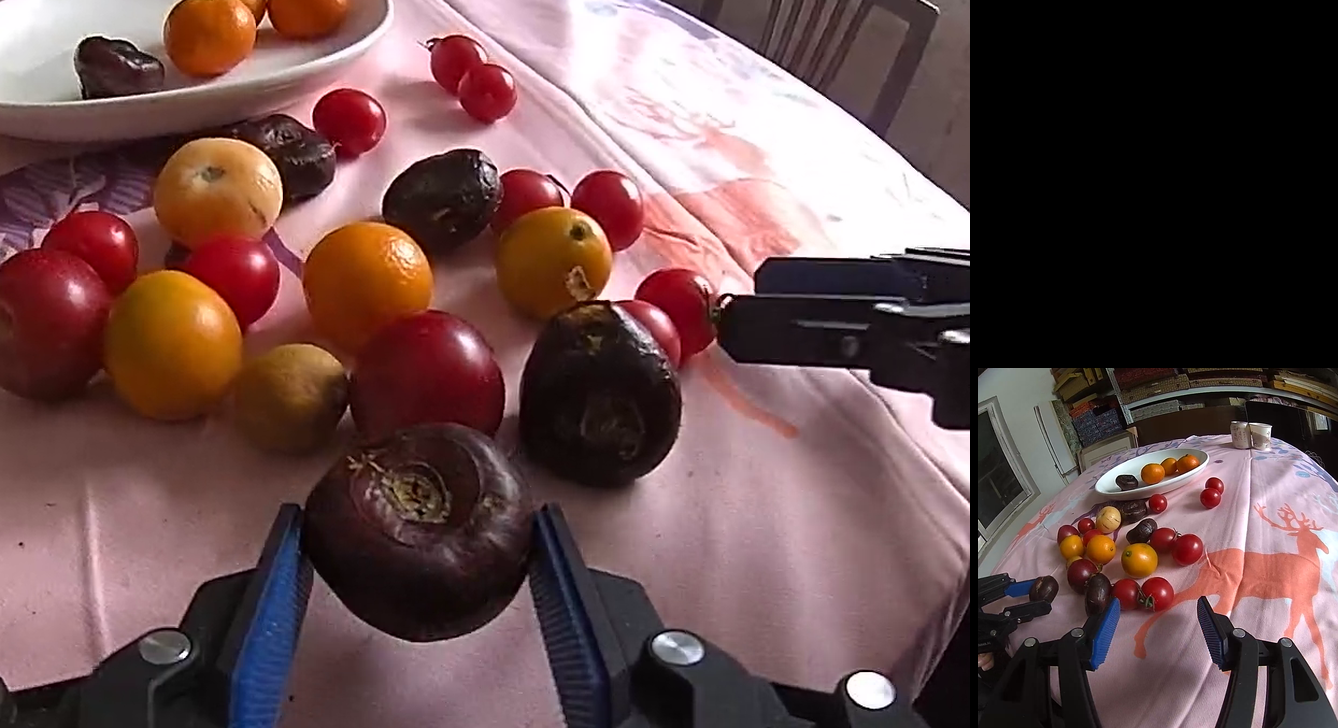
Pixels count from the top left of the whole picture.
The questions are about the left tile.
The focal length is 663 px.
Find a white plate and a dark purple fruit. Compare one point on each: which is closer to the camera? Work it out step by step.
White plate: pixel (21, 57), depth ≈ 30.7 cm
Dark purple fruit: pixel (423, 530), depth ≈ 10.7 cm
Compare the depths: 10.7 < 30.7
Closer to the camera: dark purple fruit
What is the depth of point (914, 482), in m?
0.168
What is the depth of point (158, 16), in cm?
36.4
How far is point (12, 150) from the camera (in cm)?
25.6
